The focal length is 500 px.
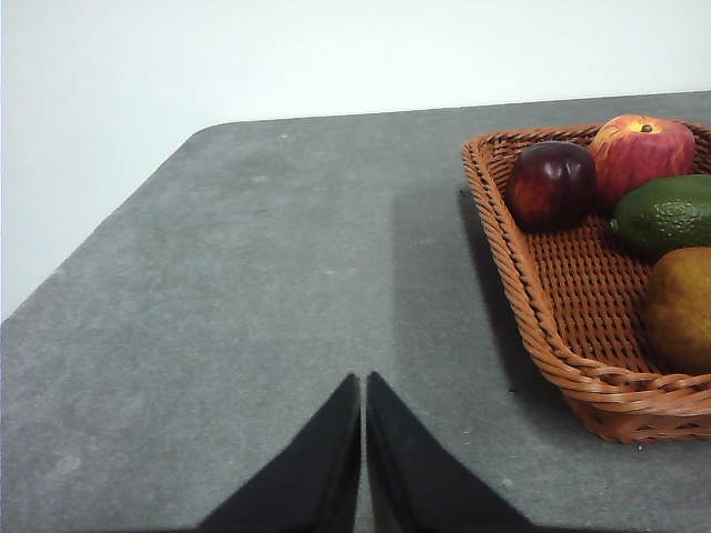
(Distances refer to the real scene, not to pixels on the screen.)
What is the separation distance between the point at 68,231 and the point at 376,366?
713 millimetres

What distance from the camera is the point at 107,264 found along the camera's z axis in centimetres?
40.6

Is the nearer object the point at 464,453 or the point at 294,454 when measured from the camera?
the point at 294,454

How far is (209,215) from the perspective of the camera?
1.534 feet

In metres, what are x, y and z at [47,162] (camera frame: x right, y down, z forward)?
(-0.467, -0.154, 0.747)

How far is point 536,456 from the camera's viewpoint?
233 mm

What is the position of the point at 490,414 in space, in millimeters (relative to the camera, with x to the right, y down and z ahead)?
(63, 74, 254)

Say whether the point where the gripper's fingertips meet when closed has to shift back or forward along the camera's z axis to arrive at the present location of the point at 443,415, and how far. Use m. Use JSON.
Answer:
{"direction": "forward", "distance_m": 0.132}

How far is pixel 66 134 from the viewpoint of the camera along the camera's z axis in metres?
0.73

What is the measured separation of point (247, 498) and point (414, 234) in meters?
0.35

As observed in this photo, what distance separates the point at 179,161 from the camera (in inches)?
24.04

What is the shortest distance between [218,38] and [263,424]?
0.56 metres

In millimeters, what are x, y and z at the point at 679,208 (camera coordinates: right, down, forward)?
(191, -36, 307)

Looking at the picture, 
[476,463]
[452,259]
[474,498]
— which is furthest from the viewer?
[452,259]

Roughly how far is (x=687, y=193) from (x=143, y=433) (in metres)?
0.34

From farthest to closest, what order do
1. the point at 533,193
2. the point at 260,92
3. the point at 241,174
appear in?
1. the point at 260,92
2. the point at 241,174
3. the point at 533,193

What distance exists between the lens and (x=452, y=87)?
683mm

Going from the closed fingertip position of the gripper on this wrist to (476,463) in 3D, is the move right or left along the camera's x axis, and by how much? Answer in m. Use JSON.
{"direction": "right", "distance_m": 0.050}

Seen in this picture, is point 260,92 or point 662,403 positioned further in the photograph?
point 260,92

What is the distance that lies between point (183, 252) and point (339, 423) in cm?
35.2

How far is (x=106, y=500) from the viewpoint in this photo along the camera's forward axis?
23.0 centimetres

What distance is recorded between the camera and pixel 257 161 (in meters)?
0.58

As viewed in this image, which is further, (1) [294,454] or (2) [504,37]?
(2) [504,37]

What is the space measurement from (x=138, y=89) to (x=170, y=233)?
35.5cm

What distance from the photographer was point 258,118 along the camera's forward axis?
70.6 centimetres

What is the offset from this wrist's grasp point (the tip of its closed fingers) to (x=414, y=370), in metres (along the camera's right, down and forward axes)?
(0.028, 0.028, 0.160)

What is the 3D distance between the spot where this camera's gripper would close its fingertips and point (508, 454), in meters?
0.14
